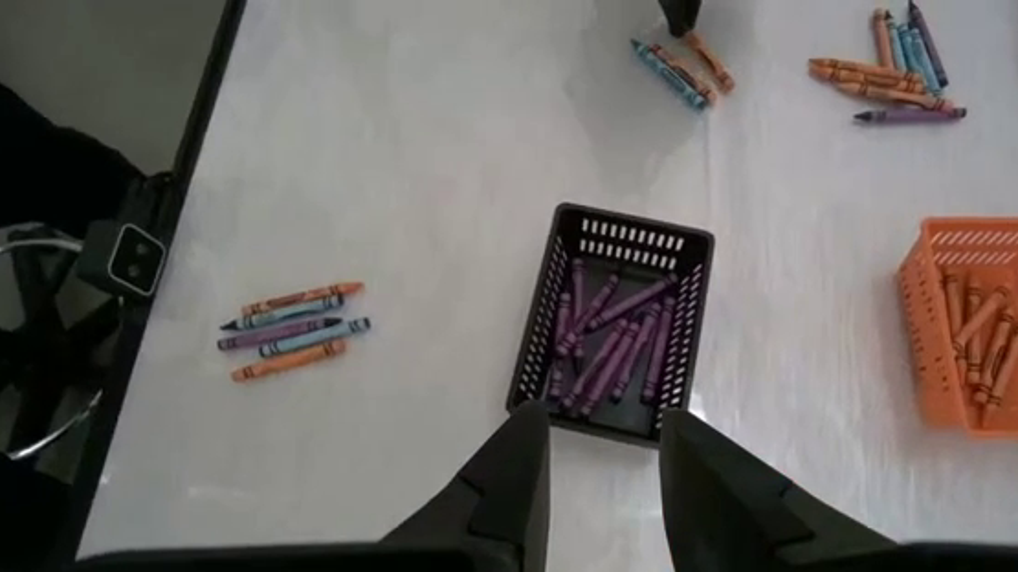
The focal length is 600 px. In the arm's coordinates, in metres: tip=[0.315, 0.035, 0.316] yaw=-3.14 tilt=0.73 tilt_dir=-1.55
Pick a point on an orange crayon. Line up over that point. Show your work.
Orange crayon: at (331, 349)
Spot straight below the gripper: (573, 529)
Gap right in the image ≈ -0.178 m
Gap up in the image ≈ 0.125 m
Image right, in the arm's axes = (cos(yaw), sin(yaw)) = (cos(-3.14), sin(-3.14)) = (-1.000, -0.002)
Image up, in the arm's axes = (-sin(yaw), cos(yaw)) = (0.002, -1.000)
Move = gap right × image right + gap up × image up = -0.178 × (-1.000, -0.002) + 0.125 × (0.002, -1.000) = (0.178, -0.125) m
New position = tip + move = (0.315, 0.035) + (0.178, -0.125) = (0.493, -0.090) m
Distance to move = √(0.178² + (-0.125)²) = 0.218 m
Lined up to begin with (within 0.02 m)? 0.218 ≥ 0.02, so no
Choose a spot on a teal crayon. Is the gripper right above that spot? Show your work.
Teal crayon: at (318, 305)
Spot straight below the gripper: (573, 529)
Gap right in the image ≈ -0.192 m
Gap up in the image ≈ 0.159 m
Image right, in the arm's axes = (cos(yaw), sin(yaw)) = (cos(-3.14), sin(-3.14)) = (-1.000, -0.002)
Image up, in the arm's axes = (-sin(yaw), cos(yaw)) = (0.002, -1.000)
Move = gap right × image right + gap up × image up = -0.192 × (-1.000, -0.002) + 0.159 × (0.002, -1.000) = (0.192, -0.159) m
New position = tip + move = (0.315, 0.035) + (0.192, -0.159) = (0.507, -0.124) m
Distance to move = √(0.192² + (-0.159)²) = 0.249 m
Lined up (within 0.02 m)? 0.249 ≥ 0.02, so no
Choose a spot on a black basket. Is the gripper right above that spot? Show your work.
Black basket: at (641, 248)
Spot straight below the gripper: (573, 529)
Gap right in the image ≈ 0.051 m
Gap up in the image ≈ 0.197 m
Image right, in the arm's axes = (cos(yaw), sin(yaw)) = (cos(-3.14), sin(-3.14)) = (-1.000, -0.002)
Image up, in the arm's axes = (-sin(yaw), cos(yaw)) = (0.002, -1.000)
Move = gap right × image right + gap up × image up = 0.051 × (-1.000, -0.002) + 0.197 × (0.002, -1.000) = (-0.051, -0.197) m
New position = tip + move = (0.315, 0.035) + (-0.051, -0.197) = (0.264, -0.162) m
Distance to move = √((-0.051)² + (-0.197)²) = 0.203 m
Lined up (within 0.02 m)? 0.203 ≥ 0.02, so no
